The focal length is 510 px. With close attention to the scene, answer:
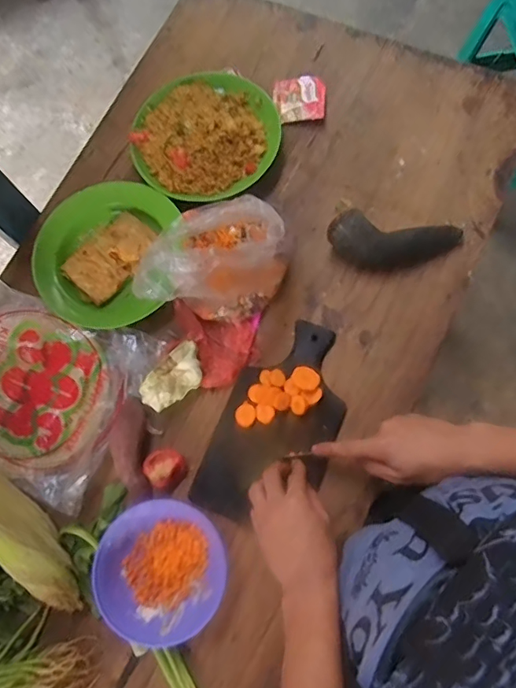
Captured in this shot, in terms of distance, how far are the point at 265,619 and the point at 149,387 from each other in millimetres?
311

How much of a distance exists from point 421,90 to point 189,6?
0.46m

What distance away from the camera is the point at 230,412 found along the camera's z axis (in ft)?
2.12

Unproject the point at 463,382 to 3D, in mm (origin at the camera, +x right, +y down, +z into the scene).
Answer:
(631, 120, 1563)

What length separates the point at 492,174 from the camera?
761 millimetres

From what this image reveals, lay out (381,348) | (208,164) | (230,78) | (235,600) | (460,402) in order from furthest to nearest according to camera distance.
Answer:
(460,402) → (230,78) → (208,164) → (381,348) → (235,600)

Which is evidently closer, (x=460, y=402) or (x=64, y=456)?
(x=64, y=456)

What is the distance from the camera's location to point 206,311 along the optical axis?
26.88 inches

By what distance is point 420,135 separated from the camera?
0.79m

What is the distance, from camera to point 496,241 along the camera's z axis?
170.7 cm

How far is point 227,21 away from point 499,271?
1202 millimetres

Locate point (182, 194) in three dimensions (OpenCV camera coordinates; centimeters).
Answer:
(-10.9, -21.7, 73.8)

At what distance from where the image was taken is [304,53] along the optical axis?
859 mm

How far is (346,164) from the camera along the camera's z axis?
30.35 inches

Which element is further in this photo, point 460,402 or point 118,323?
point 460,402

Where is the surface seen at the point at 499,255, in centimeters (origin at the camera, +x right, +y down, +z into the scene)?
(80.6, -29.5, 169.6)

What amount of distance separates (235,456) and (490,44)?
2.14 metres

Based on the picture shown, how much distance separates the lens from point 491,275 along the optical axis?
1690mm

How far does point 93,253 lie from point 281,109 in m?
0.39

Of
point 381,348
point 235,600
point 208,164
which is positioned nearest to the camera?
point 235,600

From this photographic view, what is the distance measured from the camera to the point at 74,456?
65.8 centimetres

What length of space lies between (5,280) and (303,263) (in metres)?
0.43

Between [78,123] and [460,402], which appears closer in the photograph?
[460,402]
